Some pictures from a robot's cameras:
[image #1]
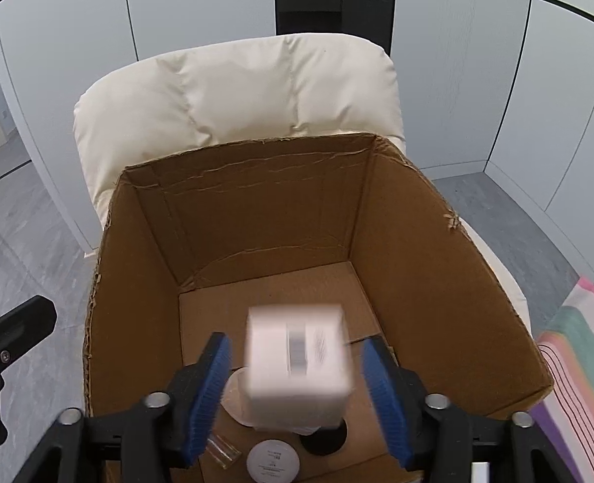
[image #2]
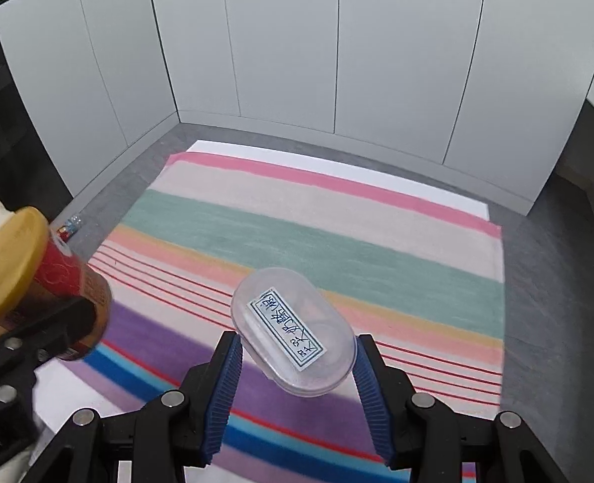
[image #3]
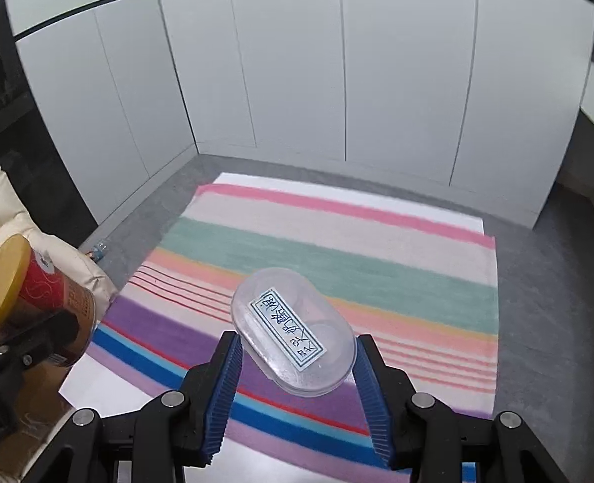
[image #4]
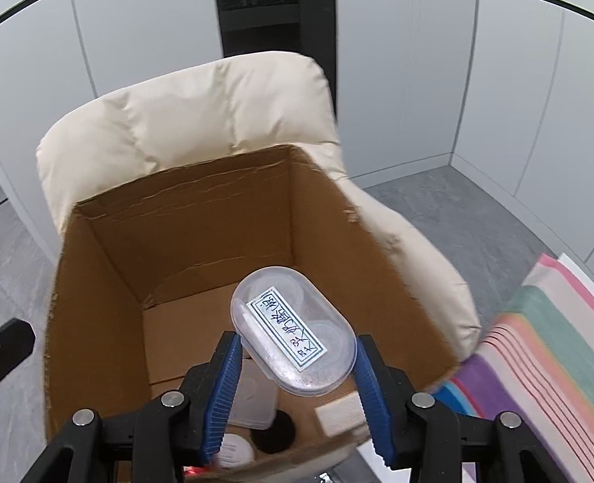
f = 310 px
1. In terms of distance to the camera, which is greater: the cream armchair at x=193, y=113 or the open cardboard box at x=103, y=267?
the cream armchair
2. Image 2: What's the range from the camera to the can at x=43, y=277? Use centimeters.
~9 cm
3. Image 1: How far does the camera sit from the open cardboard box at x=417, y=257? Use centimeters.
~28 cm
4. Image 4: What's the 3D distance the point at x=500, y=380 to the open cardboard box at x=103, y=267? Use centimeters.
~51 cm
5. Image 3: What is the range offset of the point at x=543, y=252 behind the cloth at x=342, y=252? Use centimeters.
~51 cm
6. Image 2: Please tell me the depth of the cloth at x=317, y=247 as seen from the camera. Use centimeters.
~38 cm
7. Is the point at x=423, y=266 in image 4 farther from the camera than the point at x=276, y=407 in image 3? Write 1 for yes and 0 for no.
1
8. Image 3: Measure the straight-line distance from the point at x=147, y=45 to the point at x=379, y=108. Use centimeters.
~110 cm
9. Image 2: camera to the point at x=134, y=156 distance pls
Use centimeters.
~135 cm
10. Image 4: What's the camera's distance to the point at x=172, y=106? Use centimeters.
~43 cm
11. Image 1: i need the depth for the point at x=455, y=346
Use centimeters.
~23 cm
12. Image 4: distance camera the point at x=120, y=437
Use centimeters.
~6 cm
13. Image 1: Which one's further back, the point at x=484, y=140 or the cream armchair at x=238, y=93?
the point at x=484, y=140
